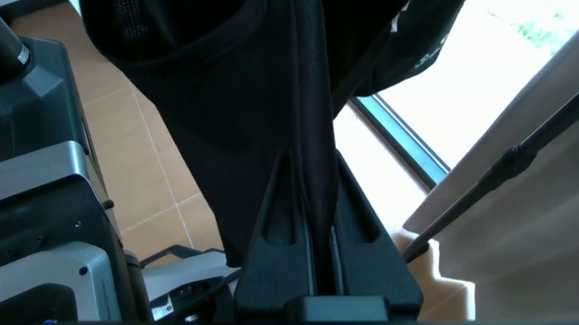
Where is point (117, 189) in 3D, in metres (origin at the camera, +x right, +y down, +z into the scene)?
(-0.722, 0.113, 1.224)

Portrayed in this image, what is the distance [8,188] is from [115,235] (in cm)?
11.3

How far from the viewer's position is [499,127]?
629 millimetres

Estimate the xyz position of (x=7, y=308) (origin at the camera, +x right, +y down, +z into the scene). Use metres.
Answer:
(-0.243, 0.127, 0.248)

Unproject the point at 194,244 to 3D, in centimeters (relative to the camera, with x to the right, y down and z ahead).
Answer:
(-35.2, 30.6, 109.2)

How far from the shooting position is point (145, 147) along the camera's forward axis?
132.7 cm

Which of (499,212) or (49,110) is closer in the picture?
(49,110)

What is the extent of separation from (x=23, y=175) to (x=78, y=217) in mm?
73

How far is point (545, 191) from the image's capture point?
610 millimetres

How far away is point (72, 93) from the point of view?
36.8cm

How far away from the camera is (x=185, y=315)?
0.81 meters

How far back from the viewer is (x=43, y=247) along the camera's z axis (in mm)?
286

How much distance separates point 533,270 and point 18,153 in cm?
104.9

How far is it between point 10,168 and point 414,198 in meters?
1.20

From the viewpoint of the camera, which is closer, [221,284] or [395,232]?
[221,284]

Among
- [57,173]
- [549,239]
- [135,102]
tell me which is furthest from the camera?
[135,102]

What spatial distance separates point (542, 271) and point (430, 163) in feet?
1.84

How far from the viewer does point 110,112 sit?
1.44 meters

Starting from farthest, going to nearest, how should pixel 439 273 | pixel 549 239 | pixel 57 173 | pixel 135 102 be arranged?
pixel 135 102
pixel 439 273
pixel 549 239
pixel 57 173

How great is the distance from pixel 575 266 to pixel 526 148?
1.625 feet

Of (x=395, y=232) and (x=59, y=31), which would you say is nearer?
(x=395, y=232)

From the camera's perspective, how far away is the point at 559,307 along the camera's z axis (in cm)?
71.6

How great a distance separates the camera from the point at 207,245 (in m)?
1.09
